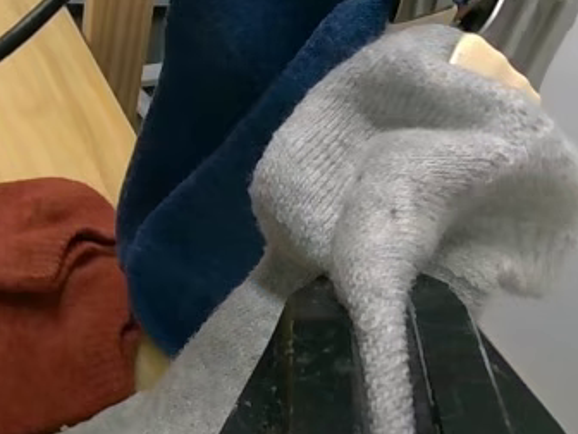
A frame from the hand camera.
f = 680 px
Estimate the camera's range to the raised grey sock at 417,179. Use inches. About 3.4 inches.
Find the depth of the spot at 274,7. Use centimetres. Roughly 18.2 centimetres.
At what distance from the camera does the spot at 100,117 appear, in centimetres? Roughly 40.6 centimetres from the viewpoint.
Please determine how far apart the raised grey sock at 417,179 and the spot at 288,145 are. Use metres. Roughly 0.021 metres.
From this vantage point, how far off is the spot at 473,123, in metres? The depth is 0.090 metres.
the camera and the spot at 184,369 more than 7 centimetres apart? yes
